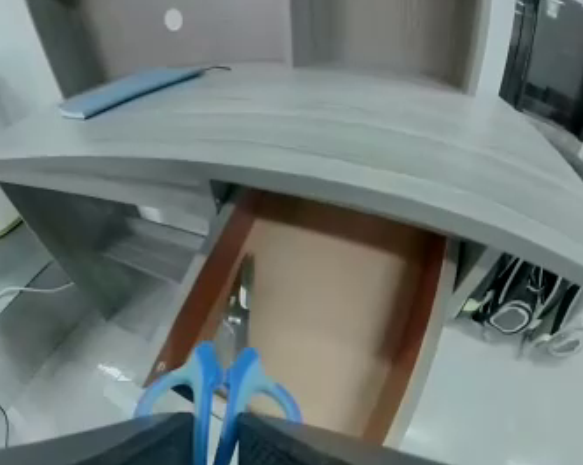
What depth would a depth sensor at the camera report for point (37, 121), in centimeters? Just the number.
36.1
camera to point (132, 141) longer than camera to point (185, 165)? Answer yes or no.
Yes.
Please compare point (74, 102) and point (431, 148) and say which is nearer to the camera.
point (431, 148)
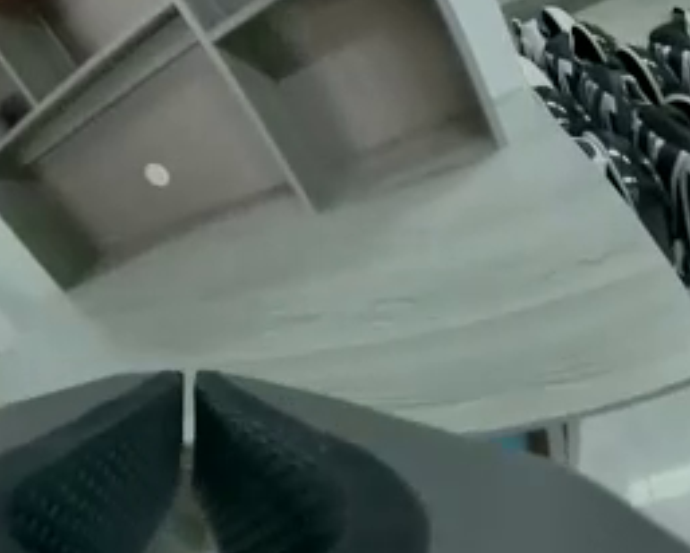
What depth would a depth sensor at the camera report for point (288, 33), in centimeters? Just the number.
50.7
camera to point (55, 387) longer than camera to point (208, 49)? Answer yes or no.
Yes.
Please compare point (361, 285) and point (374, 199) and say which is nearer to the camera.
point (361, 285)
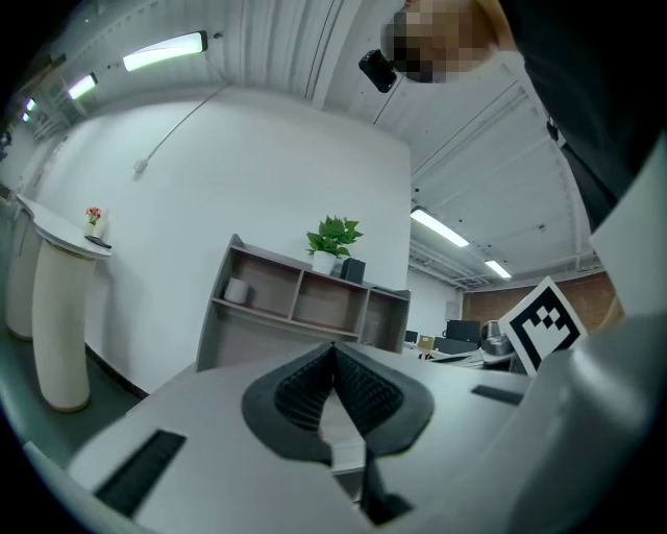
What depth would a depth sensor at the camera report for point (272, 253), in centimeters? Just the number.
72.0
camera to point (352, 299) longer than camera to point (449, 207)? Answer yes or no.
No.
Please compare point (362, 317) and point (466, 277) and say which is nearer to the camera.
point (362, 317)
